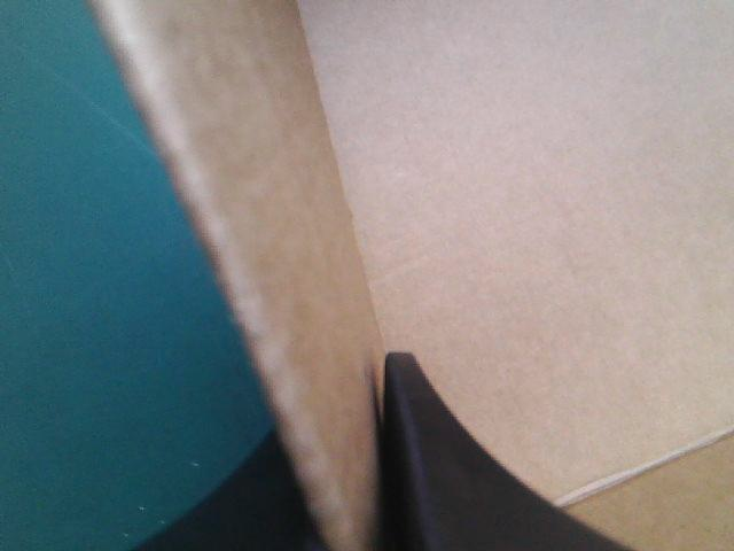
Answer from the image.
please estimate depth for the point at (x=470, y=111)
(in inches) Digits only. 9
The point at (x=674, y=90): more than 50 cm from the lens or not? no
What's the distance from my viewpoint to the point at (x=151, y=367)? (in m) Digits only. 0.24
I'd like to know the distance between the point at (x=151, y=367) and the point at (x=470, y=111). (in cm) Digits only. 17
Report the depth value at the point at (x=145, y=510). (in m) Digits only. 0.24
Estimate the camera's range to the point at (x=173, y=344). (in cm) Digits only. 24
